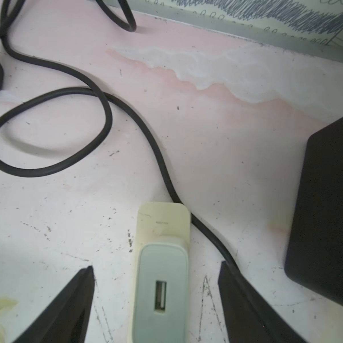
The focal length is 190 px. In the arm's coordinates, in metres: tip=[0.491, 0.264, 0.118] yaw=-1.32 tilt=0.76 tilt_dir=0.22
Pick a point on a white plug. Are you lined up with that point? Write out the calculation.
White plug: at (163, 290)
Spot straight below the gripper: (155, 277)
Error right in the image ~ 0.004 m
Error up in the image ~ -0.006 m
Image right, in the arm's axes = (cos(yaw), sin(yaw)) = (cos(-1.32), sin(-1.32)) = (0.248, -0.969)
Image up, in the arm's axes = (-sin(yaw), cos(yaw)) = (0.969, 0.248)
Move = error right * image right + error up * image up = 0.004 * (0.248, -0.969) + (-0.006) * (0.969, 0.248) = (-0.005, -0.005) m
New position = tip + move = (0.491, 0.264) + (-0.005, -0.005) = (0.486, 0.259) m
Distance to move = sqrt((-0.005)**2 + (-0.005)**2) = 0.007 m
Lined up (within 0.02 m)? 0.007 < 0.02, so yes
